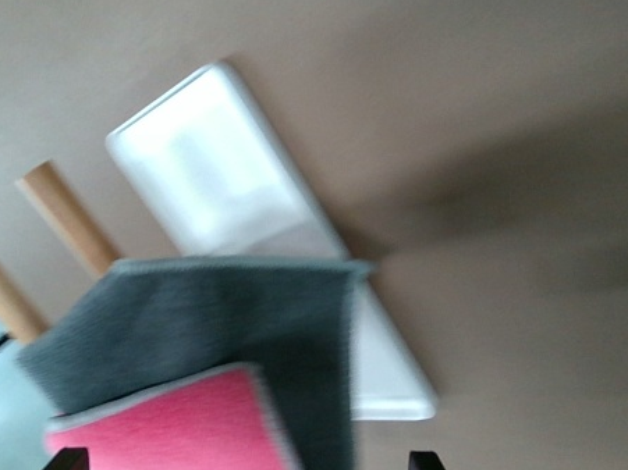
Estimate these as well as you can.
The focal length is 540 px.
Of the tray at (x=205, y=167) and point (x=595, y=91), the camera is farther from the tray at (x=205, y=167).
The distance from the camera to the cloth at (x=205, y=334) is 220 mm.
The direct distance between the tray at (x=205, y=167) and the cloth at (x=205, y=334) works out to 112 mm.
Seen from the camera, point (x=203, y=184) lies at a depth of 306 mm.
